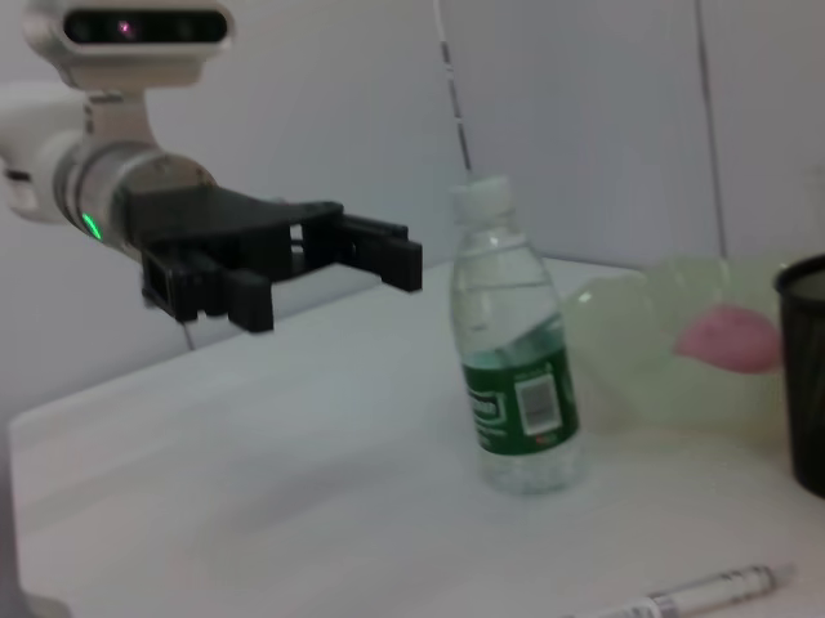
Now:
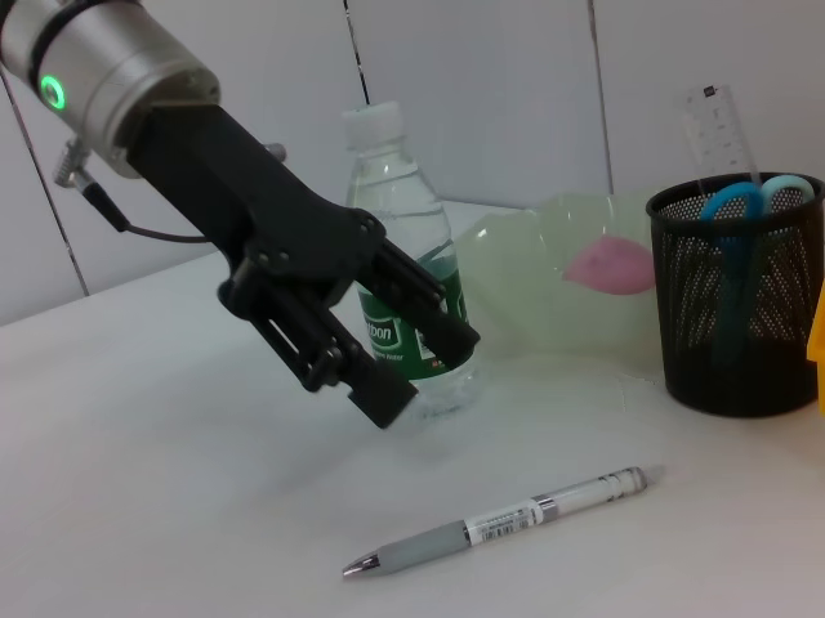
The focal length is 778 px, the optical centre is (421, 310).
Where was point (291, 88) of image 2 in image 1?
[396, 149]
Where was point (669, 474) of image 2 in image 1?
[799, 575]
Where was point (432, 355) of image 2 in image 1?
[536, 431]
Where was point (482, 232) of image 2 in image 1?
[586, 295]
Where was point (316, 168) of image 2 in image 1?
[417, 226]
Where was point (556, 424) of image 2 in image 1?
[670, 510]
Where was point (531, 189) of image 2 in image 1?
[637, 250]
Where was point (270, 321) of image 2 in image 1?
moved
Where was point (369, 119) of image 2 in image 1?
[477, 194]
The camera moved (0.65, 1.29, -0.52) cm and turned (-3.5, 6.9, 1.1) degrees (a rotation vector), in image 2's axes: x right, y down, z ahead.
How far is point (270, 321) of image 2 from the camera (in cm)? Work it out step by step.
Same point in image 1: it moved, so can't triangulate
Depth by eye ≈ 33.5 cm
